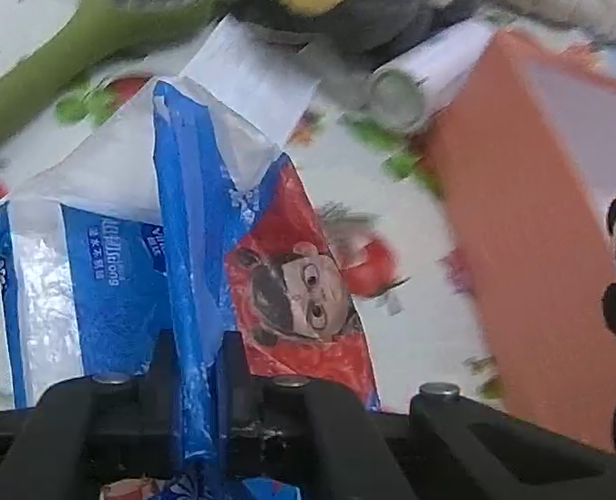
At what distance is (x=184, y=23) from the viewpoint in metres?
0.504

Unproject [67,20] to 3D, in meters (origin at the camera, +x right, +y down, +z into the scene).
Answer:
(-0.183, -0.177, 0.482)

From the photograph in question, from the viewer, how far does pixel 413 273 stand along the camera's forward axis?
1.531ft

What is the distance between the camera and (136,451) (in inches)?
3.72

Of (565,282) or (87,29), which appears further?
(87,29)

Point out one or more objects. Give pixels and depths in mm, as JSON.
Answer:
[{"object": "white roll", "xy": [422, 73], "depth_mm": 538}, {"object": "face mask", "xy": [249, 73], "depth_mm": 520}, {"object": "orange box", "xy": [522, 219], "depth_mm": 442}]

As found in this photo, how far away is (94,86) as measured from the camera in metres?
0.450

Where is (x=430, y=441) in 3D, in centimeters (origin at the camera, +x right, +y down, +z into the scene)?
(1.8, 2.7, 9.2)

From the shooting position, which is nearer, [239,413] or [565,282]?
[239,413]

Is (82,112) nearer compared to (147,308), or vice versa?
(147,308)

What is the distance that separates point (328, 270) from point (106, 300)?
73mm

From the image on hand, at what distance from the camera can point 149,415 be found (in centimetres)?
10.1

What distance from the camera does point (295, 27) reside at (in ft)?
1.781

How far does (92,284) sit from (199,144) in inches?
1.82

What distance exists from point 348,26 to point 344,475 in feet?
1.611

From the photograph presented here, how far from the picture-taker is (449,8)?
2.096ft

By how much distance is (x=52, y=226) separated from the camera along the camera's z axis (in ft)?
0.526
